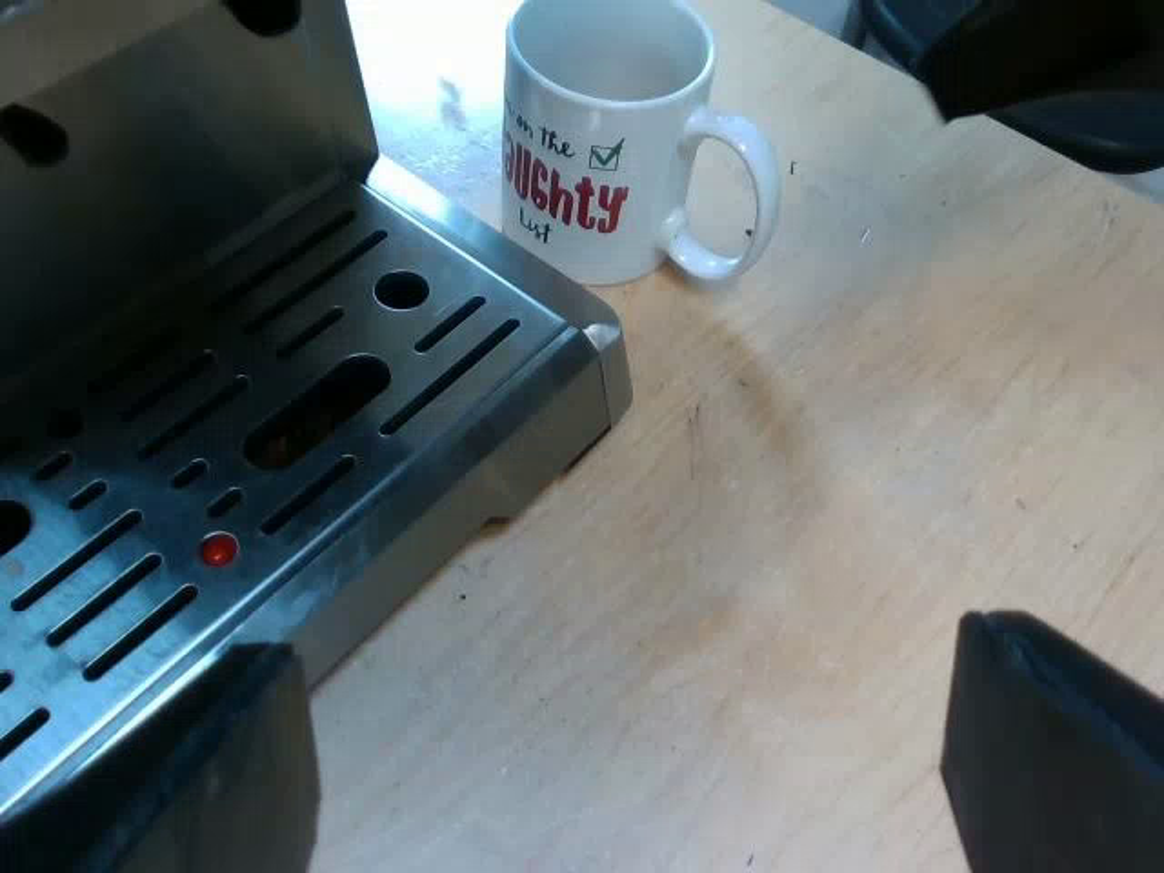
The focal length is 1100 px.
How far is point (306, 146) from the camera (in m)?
0.39
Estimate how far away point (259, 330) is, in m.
0.37
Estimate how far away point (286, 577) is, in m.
0.32
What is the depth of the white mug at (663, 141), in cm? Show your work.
Actual size ≈ 10.5 cm
Edges: (502, 141), (768, 141)
Size in the image = 768 − 502 = 266 px
Depth = focal length × actual size / size in the image = 1100 × 10.5 / 266 = 43.4 cm
